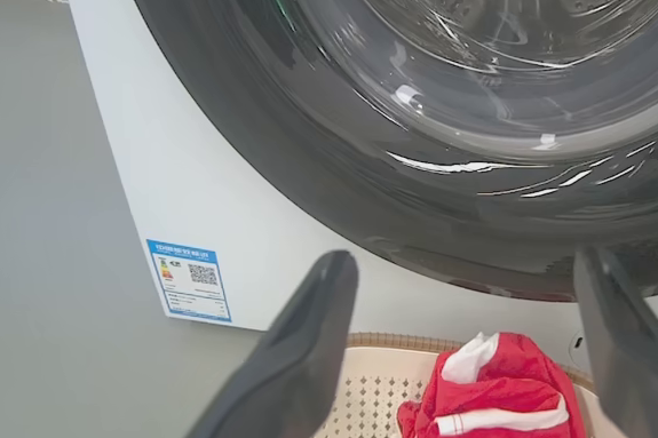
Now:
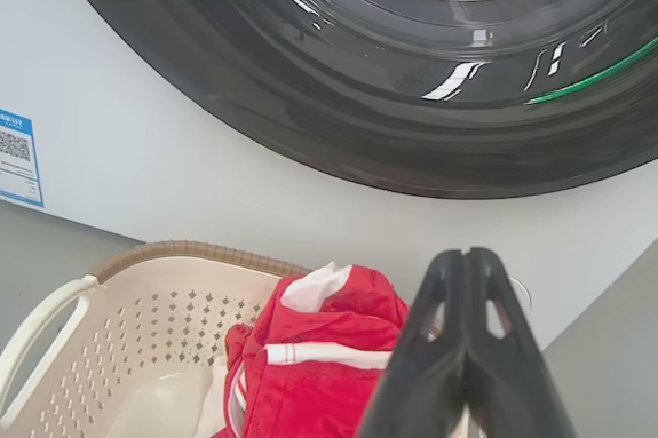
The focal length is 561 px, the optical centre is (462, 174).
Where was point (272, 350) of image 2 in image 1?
[442, 423]
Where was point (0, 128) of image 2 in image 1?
[192, 262]
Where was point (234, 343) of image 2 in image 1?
[405, 420]
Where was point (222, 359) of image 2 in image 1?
[397, 436]
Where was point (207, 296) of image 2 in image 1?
[376, 380]
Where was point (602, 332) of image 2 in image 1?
out of view
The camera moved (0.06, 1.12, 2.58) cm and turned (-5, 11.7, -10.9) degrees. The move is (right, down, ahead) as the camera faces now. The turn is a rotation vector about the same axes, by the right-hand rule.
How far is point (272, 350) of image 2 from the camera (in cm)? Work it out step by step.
Match in image 1: (442, 423)
Lens distortion: small
With the camera's turn undone = (442, 423) rotated by (5, -11.7, 10.9) degrees = (285, 355)
Parallax in x = 285 - 272 = 13 px
Pixels from centre = 285 - 462 = -177 px
Depth = (focal length × move right - pixels from centre × move ahead) / parallax = (561 × 0.06 - (-177) × 2.58) / 13 = (33.66 - (-456.66)) / 13 = 490.32 / 13 = 37.7 cm
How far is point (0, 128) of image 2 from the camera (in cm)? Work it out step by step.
Match in image 1: (192, 262)
Lens distortion: too large to triangulate
Depth by eye ≈ 45.4 cm
